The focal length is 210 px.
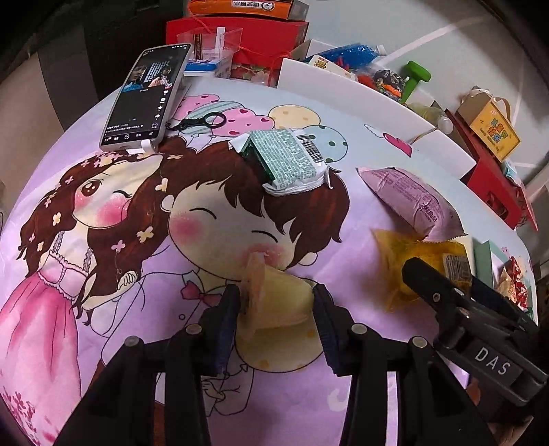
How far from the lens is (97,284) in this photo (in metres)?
0.11

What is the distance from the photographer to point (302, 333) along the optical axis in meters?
0.12

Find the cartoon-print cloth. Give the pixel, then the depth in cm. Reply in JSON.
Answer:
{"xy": [103, 240], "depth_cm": 11.8}

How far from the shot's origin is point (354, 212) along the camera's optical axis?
170mm

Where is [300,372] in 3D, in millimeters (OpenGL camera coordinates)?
(16, -84, -110)

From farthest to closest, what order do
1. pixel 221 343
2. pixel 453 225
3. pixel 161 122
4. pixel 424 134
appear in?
1. pixel 424 134
2. pixel 161 122
3. pixel 453 225
4. pixel 221 343

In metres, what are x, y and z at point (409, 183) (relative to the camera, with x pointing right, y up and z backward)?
(0.117, 0.045, -0.151)

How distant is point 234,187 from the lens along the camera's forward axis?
0.508 ft

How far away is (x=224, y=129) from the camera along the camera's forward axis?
0.19 meters

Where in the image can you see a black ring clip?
(213, 120)

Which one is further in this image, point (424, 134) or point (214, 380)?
point (424, 134)

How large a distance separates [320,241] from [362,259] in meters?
0.04

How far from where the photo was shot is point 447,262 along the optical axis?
0.381ft

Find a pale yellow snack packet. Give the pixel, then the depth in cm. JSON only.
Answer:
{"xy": [275, 309], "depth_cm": 10.0}

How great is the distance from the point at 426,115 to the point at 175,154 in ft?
1.69

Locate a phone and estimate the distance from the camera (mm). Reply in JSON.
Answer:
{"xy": [144, 100], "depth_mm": 156}

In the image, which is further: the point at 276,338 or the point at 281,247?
the point at 281,247

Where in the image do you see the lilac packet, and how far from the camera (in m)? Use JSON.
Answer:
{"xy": [412, 202], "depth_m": 0.145}

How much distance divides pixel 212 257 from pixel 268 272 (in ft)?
0.14

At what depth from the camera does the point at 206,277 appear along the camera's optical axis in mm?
124

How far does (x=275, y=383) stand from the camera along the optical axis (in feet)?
0.34

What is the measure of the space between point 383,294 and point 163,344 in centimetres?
14.8
